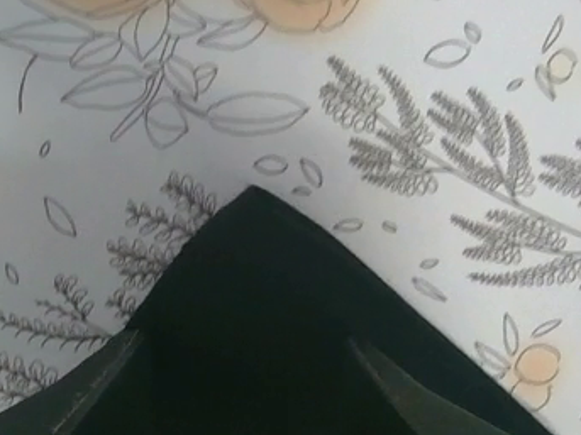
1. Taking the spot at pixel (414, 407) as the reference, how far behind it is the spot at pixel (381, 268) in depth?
1.9 inches
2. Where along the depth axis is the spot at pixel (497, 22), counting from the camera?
5.4 inches
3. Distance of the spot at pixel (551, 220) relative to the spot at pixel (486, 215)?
0.6 inches
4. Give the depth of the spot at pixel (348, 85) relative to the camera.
5.4 inches
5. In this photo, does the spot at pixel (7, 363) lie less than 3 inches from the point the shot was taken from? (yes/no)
no
